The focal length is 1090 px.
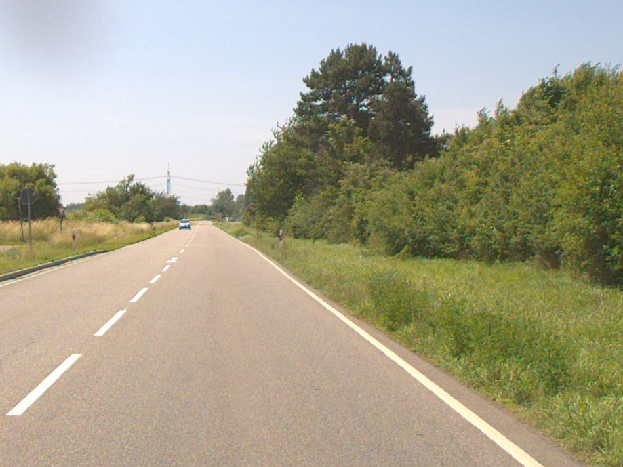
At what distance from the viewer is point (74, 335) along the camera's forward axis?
47.8 ft

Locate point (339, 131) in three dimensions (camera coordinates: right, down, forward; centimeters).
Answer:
(194, -662, 7509)

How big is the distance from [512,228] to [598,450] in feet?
65.4

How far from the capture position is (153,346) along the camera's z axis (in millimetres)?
13211

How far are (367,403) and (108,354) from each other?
4.25m

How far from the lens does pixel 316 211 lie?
74669 mm

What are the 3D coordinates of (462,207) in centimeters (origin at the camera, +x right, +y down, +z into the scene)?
(417, -70, 3066)

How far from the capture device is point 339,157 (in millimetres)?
75659

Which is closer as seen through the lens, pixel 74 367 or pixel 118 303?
pixel 74 367

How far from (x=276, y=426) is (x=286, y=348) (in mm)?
4844

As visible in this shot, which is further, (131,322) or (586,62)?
(586,62)

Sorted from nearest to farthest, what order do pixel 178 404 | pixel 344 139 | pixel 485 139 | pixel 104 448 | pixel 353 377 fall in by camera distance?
pixel 104 448, pixel 178 404, pixel 353 377, pixel 485 139, pixel 344 139

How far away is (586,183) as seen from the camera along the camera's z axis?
64.1ft

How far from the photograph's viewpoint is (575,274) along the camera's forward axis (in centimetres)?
2204

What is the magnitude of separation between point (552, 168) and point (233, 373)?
40.5 ft

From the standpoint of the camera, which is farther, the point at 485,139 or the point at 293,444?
the point at 485,139

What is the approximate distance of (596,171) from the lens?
19.9 m

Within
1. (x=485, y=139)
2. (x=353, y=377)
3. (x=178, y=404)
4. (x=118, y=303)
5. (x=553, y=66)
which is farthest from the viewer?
(x=553, y=66)

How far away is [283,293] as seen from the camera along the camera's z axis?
2260 centimetres

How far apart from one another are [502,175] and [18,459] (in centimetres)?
2280

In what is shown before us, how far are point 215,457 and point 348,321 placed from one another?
9.45 meters

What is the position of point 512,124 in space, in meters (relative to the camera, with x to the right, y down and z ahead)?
(5.84, -3.04, 32.29)

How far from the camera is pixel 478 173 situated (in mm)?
30828
